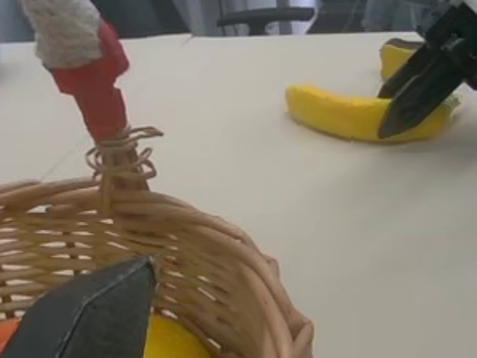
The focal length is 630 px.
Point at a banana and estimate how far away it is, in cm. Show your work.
Position in the image: (334, 114)
Opposite edges: (367, 141), (371, 98)
Span in the image = √((371 - 367)² + (141 - 98)²) = 43 px
Actual span ≈ 3.3 cm
Distance from the camera = focal length · actual span / span in the image = 630 · 3.3 / 43 = 48.3 cm
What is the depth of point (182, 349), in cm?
22.0
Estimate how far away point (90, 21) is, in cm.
17.4
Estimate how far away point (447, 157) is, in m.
0.472
